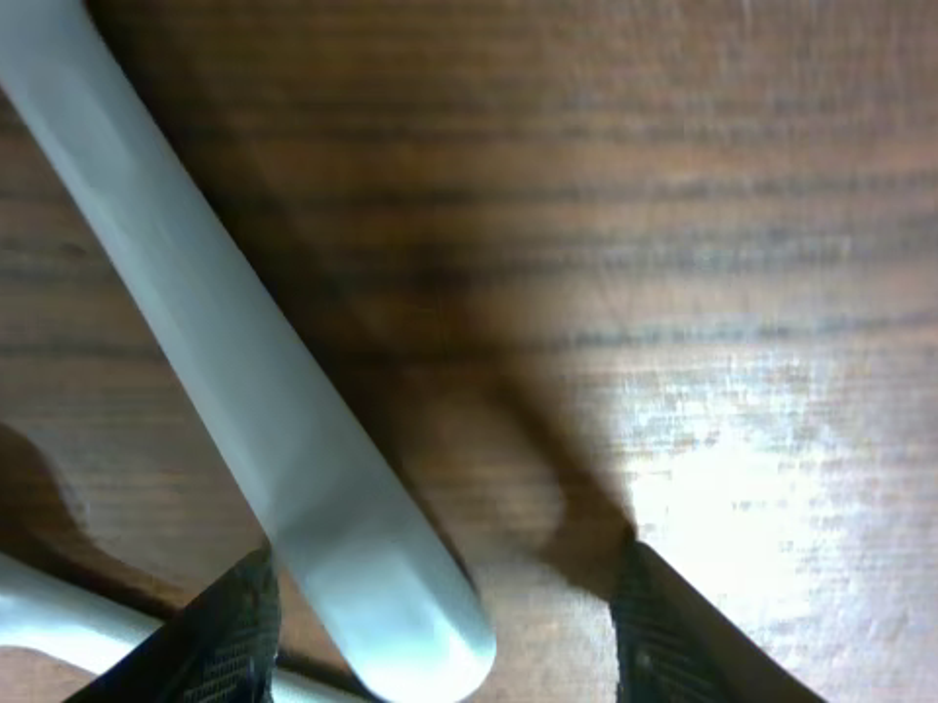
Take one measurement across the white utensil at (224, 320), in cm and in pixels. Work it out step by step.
Real size ≈ 1.5 cm
Edge pixels: (169, 358), (267, 293)
Size in the image = √((267 - 169)² + (358 - 293)²) = 118 px
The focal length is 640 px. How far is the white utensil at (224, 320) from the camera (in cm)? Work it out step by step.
Depth = focal length × real size / size in the image = 640 × 1.5 / 118 = 8.1 cm
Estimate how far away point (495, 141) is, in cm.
7.5
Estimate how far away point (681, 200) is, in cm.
7.8
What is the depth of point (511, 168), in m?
0.08
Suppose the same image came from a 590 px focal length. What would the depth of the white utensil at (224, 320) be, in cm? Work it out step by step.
Depth = focal length × real size / size in the image = 590 × 1.5 / 118 = 7.5 cm
